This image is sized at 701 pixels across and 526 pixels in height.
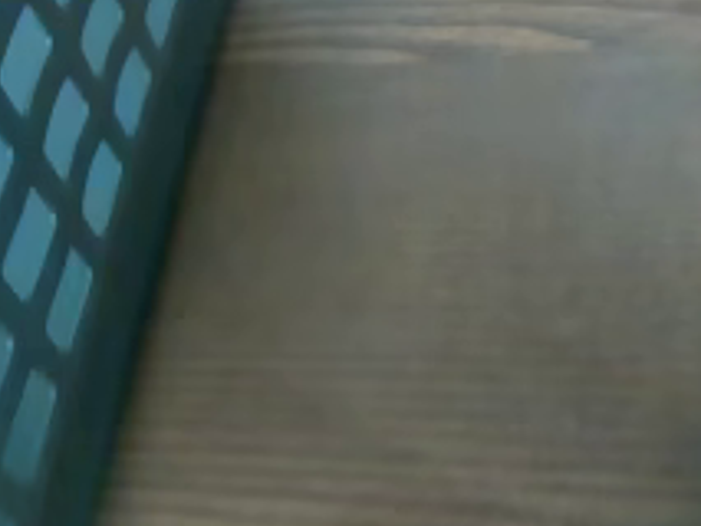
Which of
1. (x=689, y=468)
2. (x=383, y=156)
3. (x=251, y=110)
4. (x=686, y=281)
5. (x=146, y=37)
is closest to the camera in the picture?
(x=689, y=468)

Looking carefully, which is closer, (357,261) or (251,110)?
(357,261)

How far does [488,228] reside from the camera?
333mm

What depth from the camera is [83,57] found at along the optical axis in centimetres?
30.2

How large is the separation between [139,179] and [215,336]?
0.050 m

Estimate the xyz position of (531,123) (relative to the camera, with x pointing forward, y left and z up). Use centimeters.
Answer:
(35.4, -6.0, 4.6)

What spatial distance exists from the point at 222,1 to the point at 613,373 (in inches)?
8.02

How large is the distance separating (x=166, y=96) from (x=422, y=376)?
121 millimetres

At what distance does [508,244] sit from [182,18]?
0.127 metres

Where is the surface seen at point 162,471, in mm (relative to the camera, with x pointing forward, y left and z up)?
(316, 51, -59)

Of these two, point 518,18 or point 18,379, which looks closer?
point 18,379

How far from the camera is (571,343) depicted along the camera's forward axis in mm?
300

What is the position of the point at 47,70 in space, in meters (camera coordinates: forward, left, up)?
(0.284, 0.068, 0.044)

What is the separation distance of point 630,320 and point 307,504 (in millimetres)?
103

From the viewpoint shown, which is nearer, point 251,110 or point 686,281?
point 686,281

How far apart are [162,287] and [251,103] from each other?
7.8 cm

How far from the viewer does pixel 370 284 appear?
333 millimetres

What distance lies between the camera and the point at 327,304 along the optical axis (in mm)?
334

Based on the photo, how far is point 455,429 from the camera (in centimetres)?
29.5

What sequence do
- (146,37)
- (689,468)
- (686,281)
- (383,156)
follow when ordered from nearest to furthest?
1. (689,468)
2. (686,281)
3. (146,37)
4. (383,156)

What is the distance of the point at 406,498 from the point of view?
0.942 ft

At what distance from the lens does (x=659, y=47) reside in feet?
1.174

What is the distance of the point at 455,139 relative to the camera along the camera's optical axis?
1.177 ft
